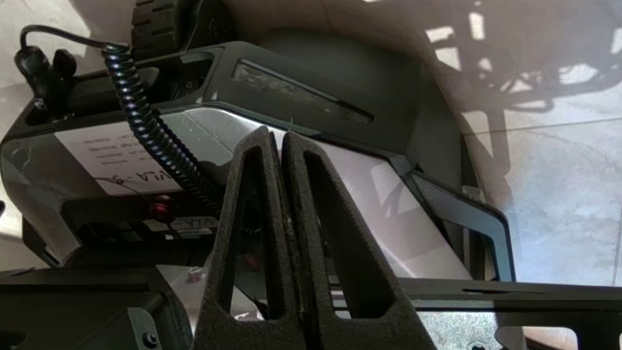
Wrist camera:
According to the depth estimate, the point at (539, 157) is 73cm from the camera.
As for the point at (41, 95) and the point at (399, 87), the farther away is the point at (399, 87).
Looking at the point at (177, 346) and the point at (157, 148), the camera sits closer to the point at (177, 346).
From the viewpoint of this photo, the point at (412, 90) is 57cm away.
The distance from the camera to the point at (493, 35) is 61cm.
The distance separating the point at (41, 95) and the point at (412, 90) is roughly 35cm.
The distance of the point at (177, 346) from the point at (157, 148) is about 15cm.
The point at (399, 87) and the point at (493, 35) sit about 13cm from each other.
